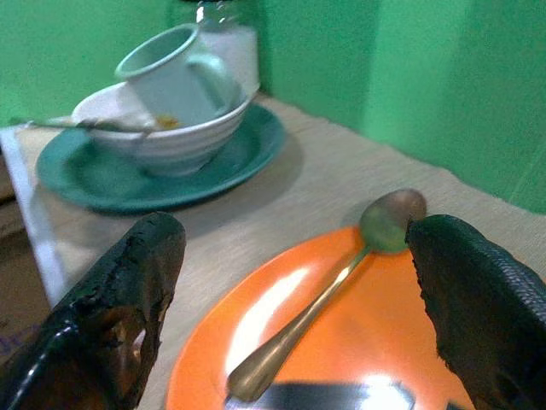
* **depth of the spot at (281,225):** 0.277 metres
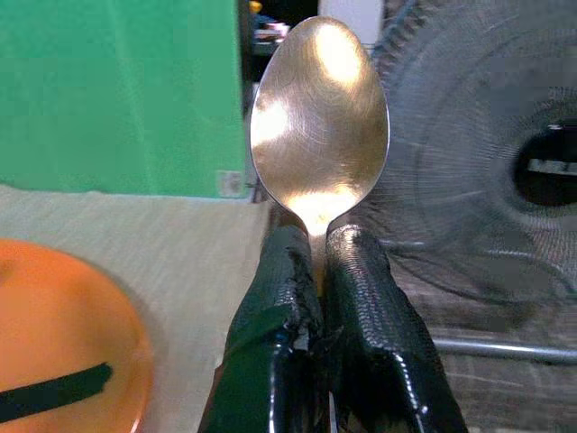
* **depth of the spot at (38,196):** 0.338 metres
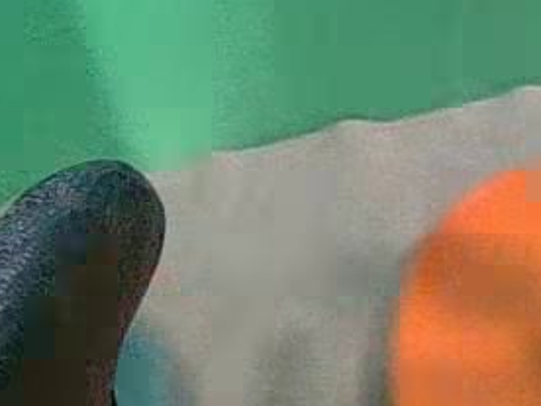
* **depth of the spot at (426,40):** 0.362 metres
